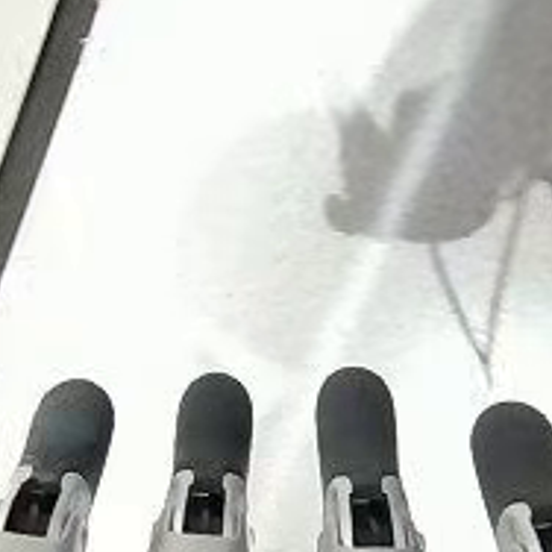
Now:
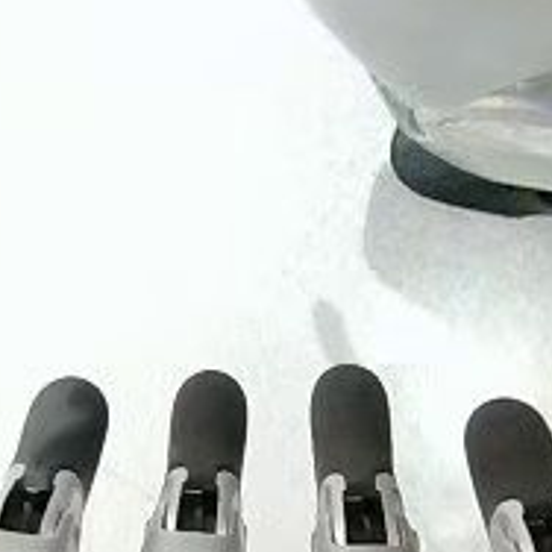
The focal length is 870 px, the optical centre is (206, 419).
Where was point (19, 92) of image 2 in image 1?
[211, 152]
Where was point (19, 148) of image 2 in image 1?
[212, 214]
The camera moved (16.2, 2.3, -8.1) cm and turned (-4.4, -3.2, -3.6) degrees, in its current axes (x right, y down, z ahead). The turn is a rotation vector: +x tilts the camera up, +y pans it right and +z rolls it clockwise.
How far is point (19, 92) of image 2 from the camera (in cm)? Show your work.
Match in image 1: (211, 152)
Lens distortion: small
Corrected for the turn = (211, 152) rotated by (4.4, 3.2, 3.6) degrees = (280, 79)
Shift in x = 280 - 19 = 261 px
Pixels from centre = 280 - 206 = 74 px
Depth = (focal length * move right - pixels from centre * move ahead) / shift = (870 * 16.2 - 74 * (-8.1)) / 261 = (14094 - (-599.4)) / 261 = 14693.4 / 261 = 56.3 cm
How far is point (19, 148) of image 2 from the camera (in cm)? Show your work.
Match in image 1: (212, 214)
Lens distortion: small
Corrected for the turn = (212, 214) rotated by (4.4, 3.2, 3.6) degrees = (277, 144)
Shift in x = 277 - 19 = 258 px
Pixels from centre = 277 - 206 = 71 px
Depth = (focal length * move right - pixels from centre * move ahead) / shift = (870 * 16.2 - 71 * (-8.1)) / 258 = (14094 - (-575.1)) / 258 = 14669.1 / 258 = 56.9 cm
